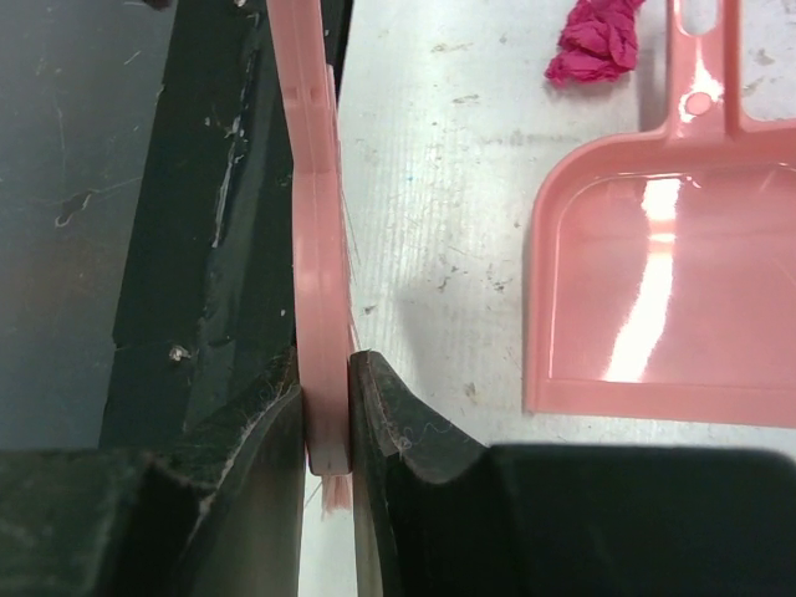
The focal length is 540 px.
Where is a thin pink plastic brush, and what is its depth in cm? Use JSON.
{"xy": [305, 74], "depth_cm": 10.3}
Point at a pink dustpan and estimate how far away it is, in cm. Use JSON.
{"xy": [700, 268], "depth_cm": 24.6}
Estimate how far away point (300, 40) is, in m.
0.098
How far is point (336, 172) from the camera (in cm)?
12.2
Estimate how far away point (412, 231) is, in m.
0.301
